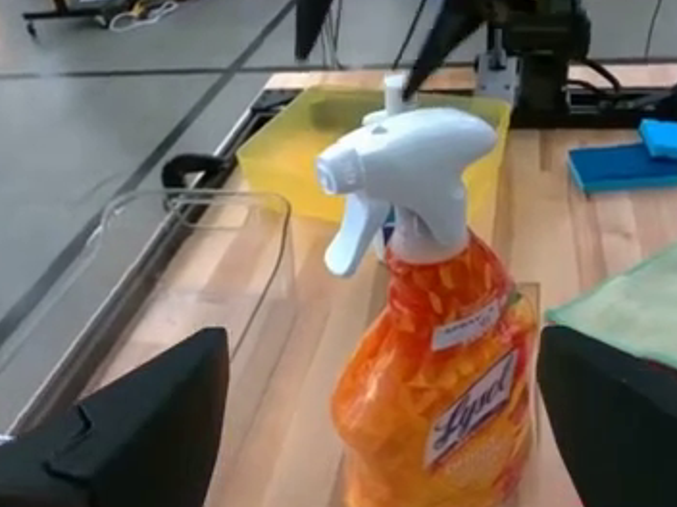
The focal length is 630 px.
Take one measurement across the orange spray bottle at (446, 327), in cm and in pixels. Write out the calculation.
Actual size ≈ 9.1 cm
Edges: (365, 332), (532, 322)
Size in pixels = √((532 - 365)² + (332 - 322)²) = 167 px
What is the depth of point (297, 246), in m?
0.63
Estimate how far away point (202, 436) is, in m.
0.09
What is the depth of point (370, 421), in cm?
31.3
